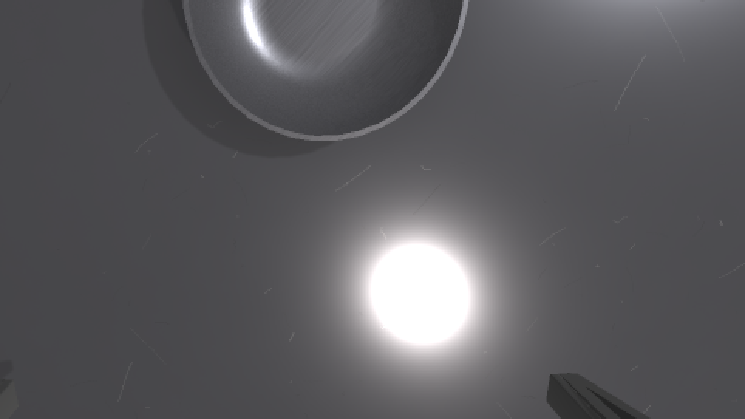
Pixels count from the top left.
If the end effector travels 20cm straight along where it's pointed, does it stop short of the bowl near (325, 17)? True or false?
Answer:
True.
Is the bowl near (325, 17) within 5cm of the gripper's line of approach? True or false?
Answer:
False.
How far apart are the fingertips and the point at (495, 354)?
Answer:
36.0cm.
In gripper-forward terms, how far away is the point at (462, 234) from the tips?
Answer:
29.3cm.
